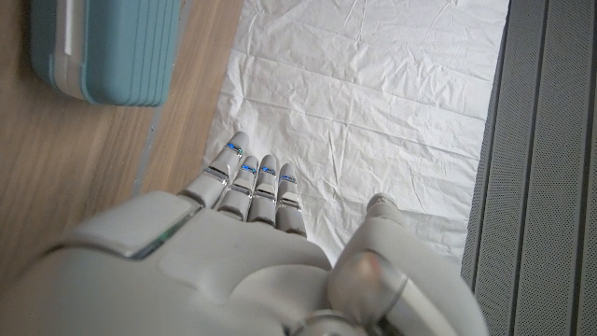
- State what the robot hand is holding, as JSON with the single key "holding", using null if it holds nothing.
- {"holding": null}
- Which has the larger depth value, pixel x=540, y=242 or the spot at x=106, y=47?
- pixel x=540, y=242
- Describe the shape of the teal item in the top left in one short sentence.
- It is a box shape with rounded corners and ridged sides.
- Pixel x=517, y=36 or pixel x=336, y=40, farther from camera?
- pixel x=517, y=36
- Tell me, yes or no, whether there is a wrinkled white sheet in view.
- Yes, there is.
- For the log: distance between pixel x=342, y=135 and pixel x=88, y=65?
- ~54.2 centimeters
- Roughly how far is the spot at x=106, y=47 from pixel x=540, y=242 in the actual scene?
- ~165.0 centimeters
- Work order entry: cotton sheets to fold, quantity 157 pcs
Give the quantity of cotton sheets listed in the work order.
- 157 pcs
